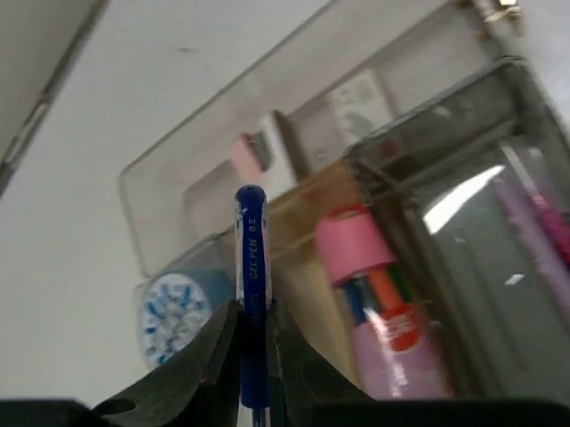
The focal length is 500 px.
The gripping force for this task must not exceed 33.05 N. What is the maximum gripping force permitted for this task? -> 33.05 N
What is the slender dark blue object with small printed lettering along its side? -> A gel pen
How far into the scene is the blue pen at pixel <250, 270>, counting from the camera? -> Somewhere near 13.5 cm.
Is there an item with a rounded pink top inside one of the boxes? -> Yes
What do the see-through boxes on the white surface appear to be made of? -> Clear plastic
